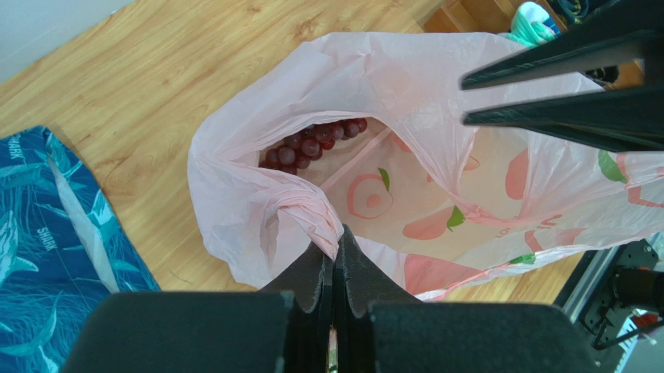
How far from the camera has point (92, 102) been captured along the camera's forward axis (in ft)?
1.230

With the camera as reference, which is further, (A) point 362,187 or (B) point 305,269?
(A) point 362,187

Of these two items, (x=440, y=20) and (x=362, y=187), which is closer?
(x=362, y=187)

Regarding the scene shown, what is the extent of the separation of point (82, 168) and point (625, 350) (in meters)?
0.819

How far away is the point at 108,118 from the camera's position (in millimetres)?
377

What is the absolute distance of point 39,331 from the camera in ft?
1.021

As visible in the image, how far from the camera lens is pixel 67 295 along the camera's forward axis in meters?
0.318

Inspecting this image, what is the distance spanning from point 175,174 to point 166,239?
0.074 metres

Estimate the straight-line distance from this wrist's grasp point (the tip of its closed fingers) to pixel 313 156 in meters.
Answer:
0.256

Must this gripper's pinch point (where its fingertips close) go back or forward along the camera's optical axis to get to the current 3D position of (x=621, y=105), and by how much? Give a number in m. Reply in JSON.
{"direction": "back", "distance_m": 0.035}

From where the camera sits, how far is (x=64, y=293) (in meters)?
0.317

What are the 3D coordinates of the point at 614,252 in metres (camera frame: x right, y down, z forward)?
(0.473, 0.106, 0.566)

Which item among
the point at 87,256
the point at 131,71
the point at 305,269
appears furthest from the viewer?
the point at 131,71

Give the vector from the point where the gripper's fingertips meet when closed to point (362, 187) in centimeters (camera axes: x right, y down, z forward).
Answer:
(3.5, -2.2, 29.7)

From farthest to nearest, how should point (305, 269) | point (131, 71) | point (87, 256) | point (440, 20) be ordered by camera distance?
point (440, 20) > point (131, 71) > point (87, 256) > point (305, 269)

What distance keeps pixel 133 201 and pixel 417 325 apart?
1.367ft

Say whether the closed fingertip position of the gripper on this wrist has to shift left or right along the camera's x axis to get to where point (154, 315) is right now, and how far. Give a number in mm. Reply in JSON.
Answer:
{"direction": "left", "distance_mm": 17}

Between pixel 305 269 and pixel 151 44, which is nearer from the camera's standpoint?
pixel 305 269

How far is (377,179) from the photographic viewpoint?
451 millimetres

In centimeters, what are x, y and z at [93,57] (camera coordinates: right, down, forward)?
(-27.8, -15.2, 38.0)

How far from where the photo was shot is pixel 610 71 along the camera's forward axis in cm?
51.1

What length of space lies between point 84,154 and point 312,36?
31.2 cm

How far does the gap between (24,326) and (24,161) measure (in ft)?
0.516

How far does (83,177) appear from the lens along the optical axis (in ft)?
1.175

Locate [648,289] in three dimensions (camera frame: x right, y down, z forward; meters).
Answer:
(0.468, 0.150, 0.501)

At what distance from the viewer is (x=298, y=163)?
1.290 feet

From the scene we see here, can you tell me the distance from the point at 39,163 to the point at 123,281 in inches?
5.65
